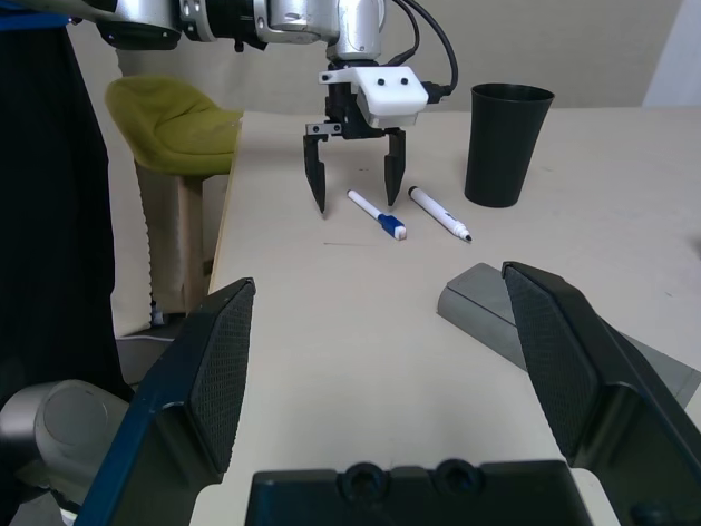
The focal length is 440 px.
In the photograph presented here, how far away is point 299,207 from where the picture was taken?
0.488 m

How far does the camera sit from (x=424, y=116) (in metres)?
0.788

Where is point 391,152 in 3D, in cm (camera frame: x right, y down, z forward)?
(4.2, -11.4, 45.0)

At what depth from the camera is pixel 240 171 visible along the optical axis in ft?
1.877

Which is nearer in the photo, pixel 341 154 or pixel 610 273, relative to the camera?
pixel 610 273

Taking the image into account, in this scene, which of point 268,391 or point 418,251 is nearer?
point 268,391

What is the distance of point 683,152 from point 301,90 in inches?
35.36

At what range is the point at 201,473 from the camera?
0.090 m

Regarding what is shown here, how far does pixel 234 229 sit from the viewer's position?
1.461 feet

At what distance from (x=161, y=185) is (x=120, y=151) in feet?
0.400

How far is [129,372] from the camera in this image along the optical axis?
4.319 feet

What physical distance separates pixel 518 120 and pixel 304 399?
1.102 ft

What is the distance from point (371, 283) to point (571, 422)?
0.933 ft

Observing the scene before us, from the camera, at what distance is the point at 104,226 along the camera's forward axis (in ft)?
2.331

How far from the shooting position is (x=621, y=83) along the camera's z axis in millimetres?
1137

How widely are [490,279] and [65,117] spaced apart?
0.531 meters

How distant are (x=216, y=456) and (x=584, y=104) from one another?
4.451 ft

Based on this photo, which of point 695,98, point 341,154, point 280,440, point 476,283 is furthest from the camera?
point 695,98

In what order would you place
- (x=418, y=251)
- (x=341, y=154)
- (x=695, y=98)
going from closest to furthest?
1. (x=418, y=251)
2. (x=341, y=154)
3. (x=695, y=98)

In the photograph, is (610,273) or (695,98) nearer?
(610,273)

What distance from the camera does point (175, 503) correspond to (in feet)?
0.267

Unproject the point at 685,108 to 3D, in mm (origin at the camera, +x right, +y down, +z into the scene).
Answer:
(661, -304, 861)

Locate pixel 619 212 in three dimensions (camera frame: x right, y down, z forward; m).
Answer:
(0.300, -0.057, 0.488)
